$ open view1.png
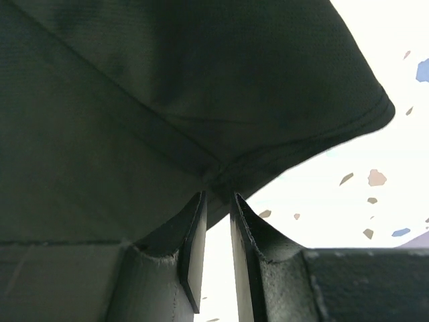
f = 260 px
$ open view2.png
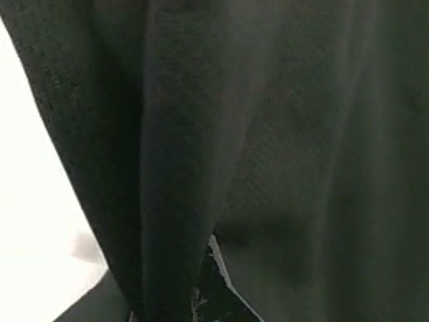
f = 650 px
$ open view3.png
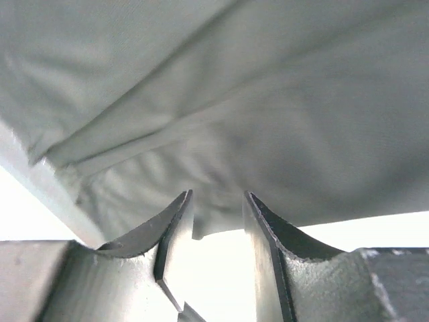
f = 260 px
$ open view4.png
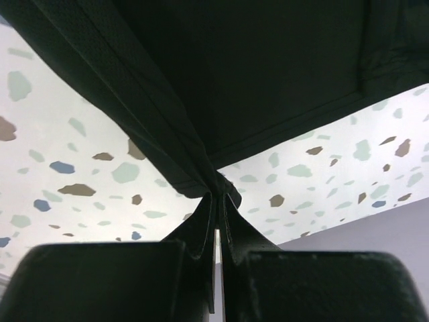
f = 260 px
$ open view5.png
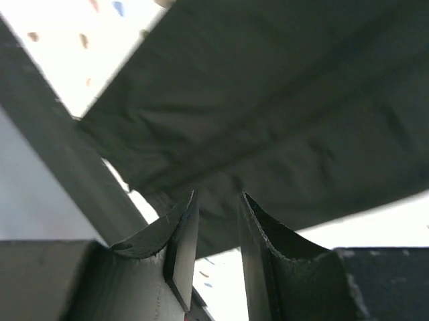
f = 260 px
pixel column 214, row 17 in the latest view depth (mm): 194
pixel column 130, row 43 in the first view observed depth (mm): 111
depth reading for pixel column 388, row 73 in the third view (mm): 100
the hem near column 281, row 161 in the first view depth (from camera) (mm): 152
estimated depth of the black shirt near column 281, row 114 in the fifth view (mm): 212
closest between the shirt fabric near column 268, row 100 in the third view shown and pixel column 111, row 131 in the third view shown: shirt fabric near column 268, row 100 in the third view shown
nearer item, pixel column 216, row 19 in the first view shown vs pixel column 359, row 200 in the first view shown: pixel column 216, row 19 in the first view shown
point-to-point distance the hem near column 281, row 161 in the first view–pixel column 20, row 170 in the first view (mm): 150
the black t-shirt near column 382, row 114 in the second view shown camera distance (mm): 205
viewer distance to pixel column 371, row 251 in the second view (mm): 213
